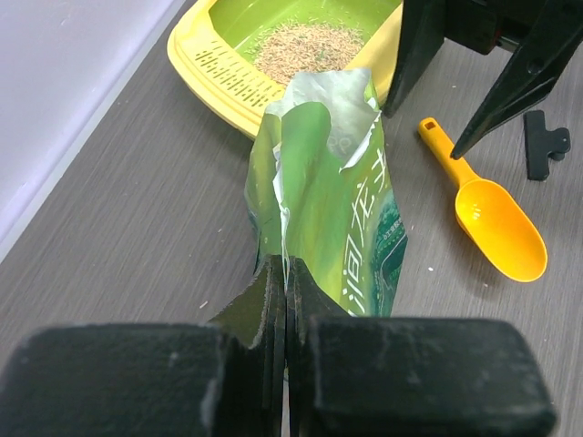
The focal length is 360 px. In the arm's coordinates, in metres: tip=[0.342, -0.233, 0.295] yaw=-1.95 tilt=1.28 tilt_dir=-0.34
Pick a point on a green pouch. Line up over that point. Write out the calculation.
Green pouch: at (321, 199)
Going straight down, the gripper lands at: (317, 331)
Offset right in the picture ≈ 0.016 m
Offset up in the picture ≈ 0.044 m
Picture right, in the arm's axes = (cos(yaw), sin(yaw)) = (cos(-1.95), sin(-1.95)) = (-0.370, -0.929)
Picture up, in the arm's axes = (-sin(yaw), cos(yaw)) = (0.929, -0.370)
Move = offset right × picture right + offset up × picture up = 0.016 × (-0.370, -0.929) + 0.044 × (0.929, -0.370) = (0.035, -0.031) m
New position = tip + move = (0.342, -0.233) + (0.035, -0.031) = (0.377, -0.264) m
Distance to move = √(0.035² + (-0.031)²) = 0.047 m
Lined up before the move (within 0.02 m)? 0.047 ≥ 0.02, so no
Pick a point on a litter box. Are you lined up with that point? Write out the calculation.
Litter box: at (213, 40)
Going straight down, the gripper lands at: (317, 331)
Offset right in the picture ≈ -0.115 m
Offset up in the picture ≈ 0.345 m
Picture right, in the arm's axes = (cos(yaw), sin(yaw)) = (cos(-1.95), sin(-1.95)) = (-0.370, -0.929)
Picture up, in the arm's axes = (-sin(yaw), cos(yaw)) = (0.929, -0.370)
Move = offset right × picture right + offset up × picture up = -0.115 × (-0.370, -0.929) + 0.345 × (0.929, -0.370) = (0.363, -0.021) m
New position = tip + move = (0.342, -0.233) + (0.363, -0.021) = (0.705, -0.254) m
Distance to move = √(0.363² + (-0.021)²) = 0.364 m
Lined up (within 0.02 m)? 0.364 ≥ 0.02, so no
